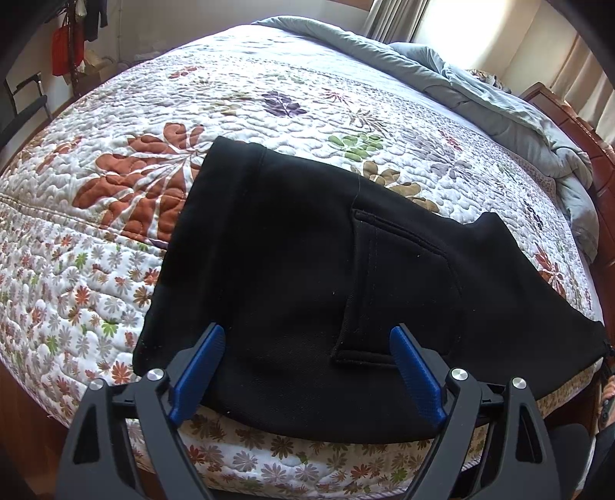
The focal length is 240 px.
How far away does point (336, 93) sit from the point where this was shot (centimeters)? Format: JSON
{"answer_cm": 38}
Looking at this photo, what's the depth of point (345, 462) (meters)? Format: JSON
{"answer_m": 0.10}
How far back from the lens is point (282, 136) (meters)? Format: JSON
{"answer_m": 0.24}
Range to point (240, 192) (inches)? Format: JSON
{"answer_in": 5}
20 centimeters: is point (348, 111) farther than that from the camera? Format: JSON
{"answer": true}
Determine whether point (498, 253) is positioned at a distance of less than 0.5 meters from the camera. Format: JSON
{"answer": true}
